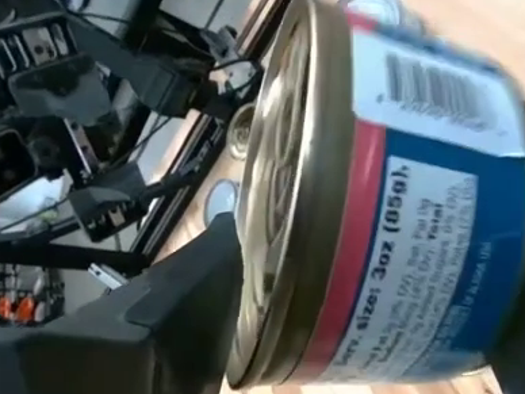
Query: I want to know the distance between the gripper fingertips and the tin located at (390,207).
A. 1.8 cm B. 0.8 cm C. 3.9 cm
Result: C. 3.9 cm
